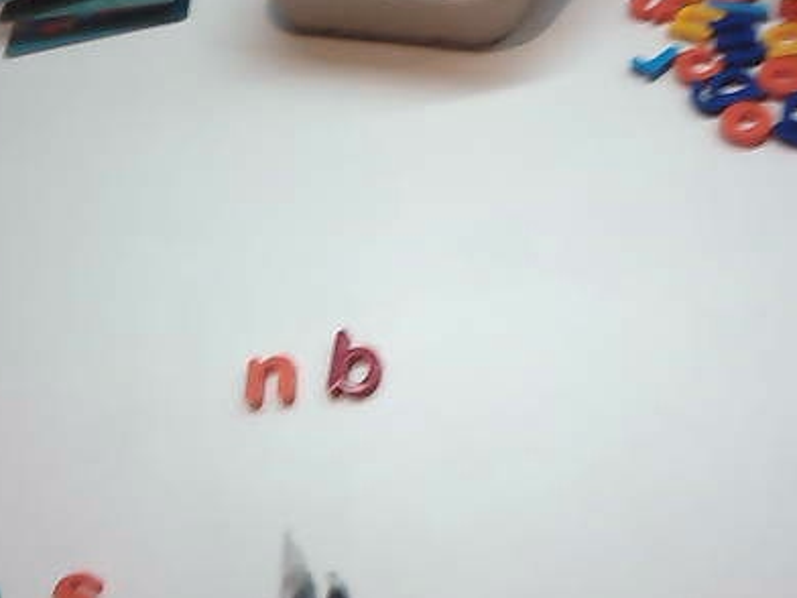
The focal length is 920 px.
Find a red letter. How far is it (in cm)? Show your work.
Pixel: (348, 354)
Endpoints: (332, 362), (381, 366)
Size in pixels = sqrt((381 - 332)^2 + (366 - 362)^2) = 49 px
Physical size: about 2.2 cm
Distance from the camera = focal length * physical size / size in pixels = 920 * 2.2 / 49 = 41.3 cm
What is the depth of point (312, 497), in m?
0.374
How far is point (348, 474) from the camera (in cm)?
37.7
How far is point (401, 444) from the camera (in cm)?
38.1
